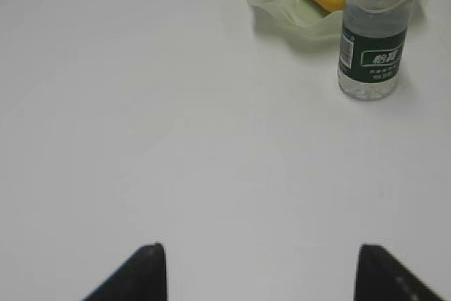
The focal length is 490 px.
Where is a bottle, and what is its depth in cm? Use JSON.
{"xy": [378, 6], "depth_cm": 41.2}
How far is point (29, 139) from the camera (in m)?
0.49
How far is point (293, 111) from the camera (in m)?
0.49
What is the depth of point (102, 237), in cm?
40.7
